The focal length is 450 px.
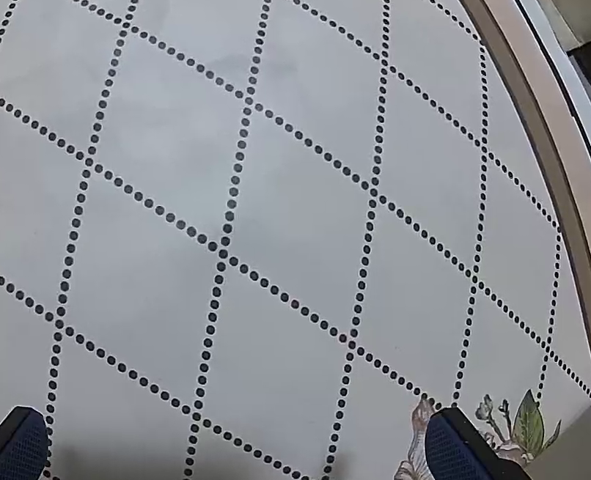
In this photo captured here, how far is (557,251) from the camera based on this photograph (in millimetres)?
215

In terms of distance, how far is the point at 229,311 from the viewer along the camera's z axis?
0.17m

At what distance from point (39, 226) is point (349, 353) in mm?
132

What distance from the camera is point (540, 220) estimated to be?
0.21 meters

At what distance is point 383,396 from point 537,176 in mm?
141

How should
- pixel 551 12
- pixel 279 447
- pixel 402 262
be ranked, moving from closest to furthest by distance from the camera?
1. pixel 279 447
2. pixel 402 262
3. pixel 551 12

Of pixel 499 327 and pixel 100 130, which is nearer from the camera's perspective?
pixel 100 130

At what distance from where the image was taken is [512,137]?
213mm

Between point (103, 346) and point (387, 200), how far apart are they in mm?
128

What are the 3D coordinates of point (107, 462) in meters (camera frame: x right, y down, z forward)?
(-0.071, 0.086, 0.148)

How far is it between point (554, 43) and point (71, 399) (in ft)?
1.06

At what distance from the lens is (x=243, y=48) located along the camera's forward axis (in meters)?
0.18

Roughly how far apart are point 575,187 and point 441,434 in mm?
190

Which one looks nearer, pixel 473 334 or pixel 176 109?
pixel 176 109

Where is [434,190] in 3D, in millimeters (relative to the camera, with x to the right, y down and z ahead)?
(63, -23, 196)

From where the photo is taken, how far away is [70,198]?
0.15 metres

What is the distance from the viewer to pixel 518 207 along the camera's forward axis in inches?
8.26

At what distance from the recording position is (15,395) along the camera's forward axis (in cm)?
14.1

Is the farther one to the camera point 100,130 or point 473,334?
point 473,334

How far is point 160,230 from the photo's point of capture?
0.16 meters

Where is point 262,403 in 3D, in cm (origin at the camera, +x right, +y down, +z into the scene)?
(-1.2, 6.3, 16.7)

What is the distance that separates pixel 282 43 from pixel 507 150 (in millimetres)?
122

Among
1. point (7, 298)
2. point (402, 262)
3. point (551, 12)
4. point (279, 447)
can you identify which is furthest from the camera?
point (551, 12)
